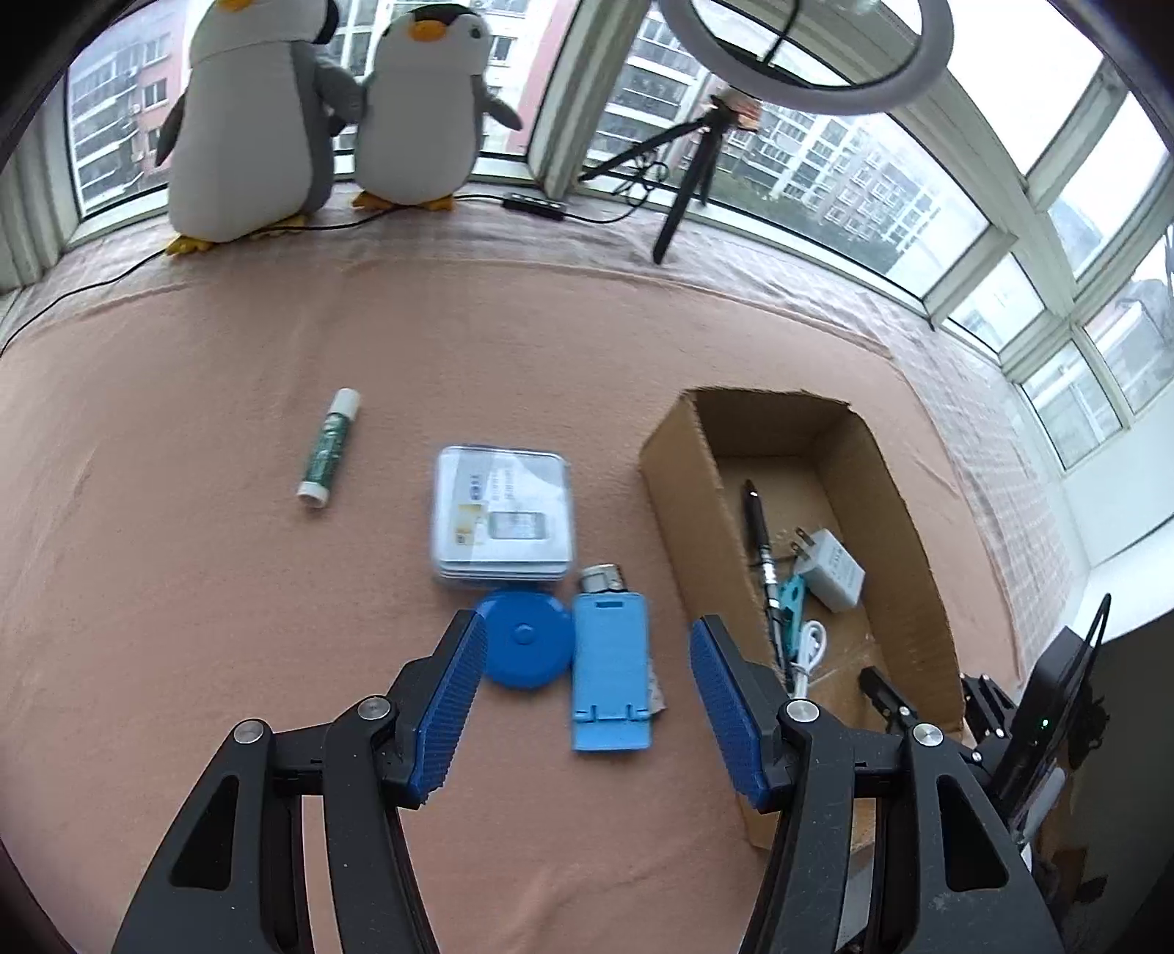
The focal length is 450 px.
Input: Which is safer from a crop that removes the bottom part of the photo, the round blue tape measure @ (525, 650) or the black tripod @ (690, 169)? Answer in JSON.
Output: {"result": "the black tripod"}
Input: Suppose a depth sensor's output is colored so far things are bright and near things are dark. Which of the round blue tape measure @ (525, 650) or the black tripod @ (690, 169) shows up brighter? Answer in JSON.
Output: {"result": "the black tripod"}
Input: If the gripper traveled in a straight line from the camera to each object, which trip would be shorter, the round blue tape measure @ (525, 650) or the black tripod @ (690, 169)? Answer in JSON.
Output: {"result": "the round blue tape measure"}
